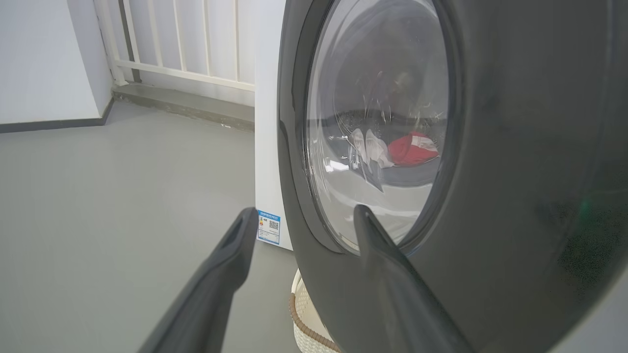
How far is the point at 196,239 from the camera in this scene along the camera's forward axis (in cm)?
64.1

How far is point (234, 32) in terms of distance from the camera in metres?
0.98

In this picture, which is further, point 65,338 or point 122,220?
point 122,220

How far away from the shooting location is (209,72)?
109.6 centimetres

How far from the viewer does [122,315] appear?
461 mm

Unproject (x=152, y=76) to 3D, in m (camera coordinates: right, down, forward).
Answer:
(-0.822, -0.570, 1.174)

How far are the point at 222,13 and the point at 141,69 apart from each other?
539 millimetres

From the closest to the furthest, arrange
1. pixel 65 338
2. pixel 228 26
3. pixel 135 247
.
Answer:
pixel 65 338, pixel 135 247, pixel 228 26

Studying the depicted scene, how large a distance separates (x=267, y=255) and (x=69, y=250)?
0.47 m

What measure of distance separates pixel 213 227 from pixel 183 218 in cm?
8.8

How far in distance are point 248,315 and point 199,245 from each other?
0.23 metres

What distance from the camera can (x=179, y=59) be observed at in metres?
1.09

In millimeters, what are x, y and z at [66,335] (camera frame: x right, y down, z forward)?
(-463, 275, 410)

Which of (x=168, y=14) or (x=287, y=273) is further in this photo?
(x=168, y=14)

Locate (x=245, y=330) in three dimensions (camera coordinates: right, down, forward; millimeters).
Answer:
(-147, 300, 494)

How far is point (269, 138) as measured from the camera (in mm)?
487

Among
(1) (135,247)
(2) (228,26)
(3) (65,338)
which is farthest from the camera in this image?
(2) (228,26)

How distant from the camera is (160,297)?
0.50m

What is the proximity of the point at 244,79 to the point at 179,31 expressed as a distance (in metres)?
0.34

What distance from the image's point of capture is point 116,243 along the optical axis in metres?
0.57

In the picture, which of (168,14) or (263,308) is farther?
(168,14)

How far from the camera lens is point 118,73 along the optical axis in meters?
1.14

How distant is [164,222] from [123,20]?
104.7cm
